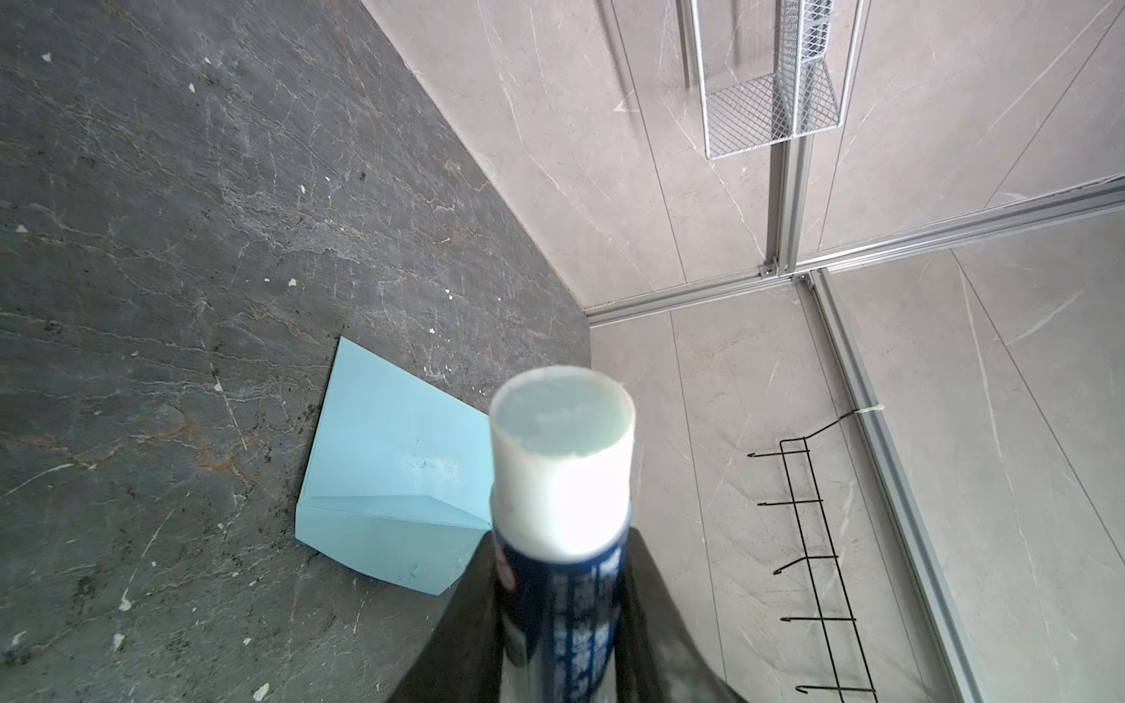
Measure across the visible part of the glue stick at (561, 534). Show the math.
Real span ≈ 2.2 cm
Edge pixels: (493, 534), (626, 534)
Span in the image = 626 - 493 = 133 px
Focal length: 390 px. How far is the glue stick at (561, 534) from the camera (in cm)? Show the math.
Depth = focal length * real span / span in the image = 390 * 2.2 / 133 = 6.5 cm
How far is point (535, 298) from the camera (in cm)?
63.7
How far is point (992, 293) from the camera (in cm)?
66.3
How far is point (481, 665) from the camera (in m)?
0.066
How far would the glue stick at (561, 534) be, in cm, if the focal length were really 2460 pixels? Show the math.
Depth = focal length * real span / span in the image = 2460 * 2.2 / 133 = 40.7 cm
